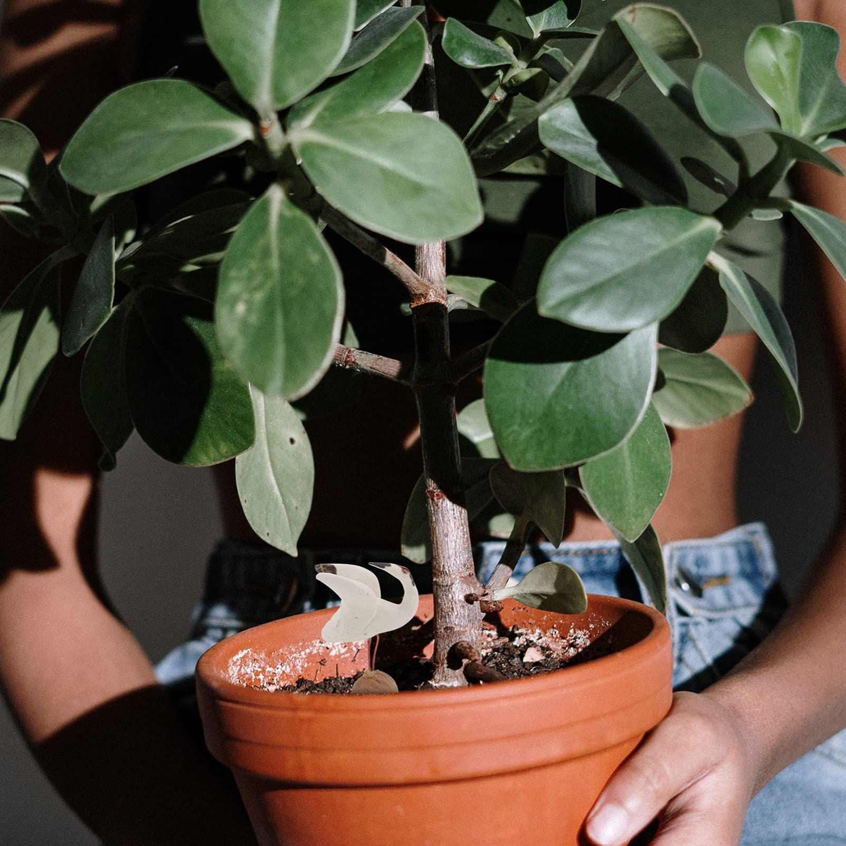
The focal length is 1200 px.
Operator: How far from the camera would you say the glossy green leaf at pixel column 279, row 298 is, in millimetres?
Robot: Approximately 425 millimetres.
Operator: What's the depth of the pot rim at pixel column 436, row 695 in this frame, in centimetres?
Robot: Approximately 48.0 centimetres.
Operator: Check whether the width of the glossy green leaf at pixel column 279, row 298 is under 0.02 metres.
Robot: No.
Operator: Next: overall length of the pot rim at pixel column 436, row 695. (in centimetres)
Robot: Approximately 19.1 centimetres.
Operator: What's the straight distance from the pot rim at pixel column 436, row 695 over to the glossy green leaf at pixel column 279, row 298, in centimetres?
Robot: Approximately 17.2 centimetres.
